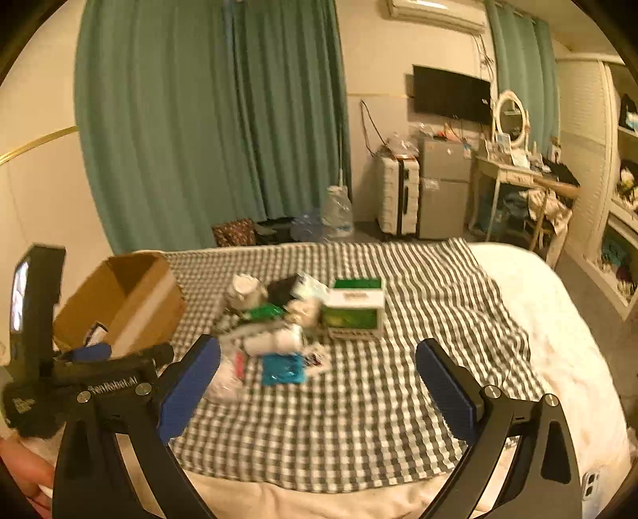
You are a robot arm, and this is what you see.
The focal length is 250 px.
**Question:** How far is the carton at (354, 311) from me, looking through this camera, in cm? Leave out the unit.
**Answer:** 36.1

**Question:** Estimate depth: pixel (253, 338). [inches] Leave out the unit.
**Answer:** 15.3

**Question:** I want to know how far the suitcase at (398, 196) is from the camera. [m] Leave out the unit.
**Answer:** 1.635

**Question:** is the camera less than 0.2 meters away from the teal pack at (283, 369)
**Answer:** Nope

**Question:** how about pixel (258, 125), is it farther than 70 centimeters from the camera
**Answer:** Yep

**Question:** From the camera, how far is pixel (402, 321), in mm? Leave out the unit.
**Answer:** 411

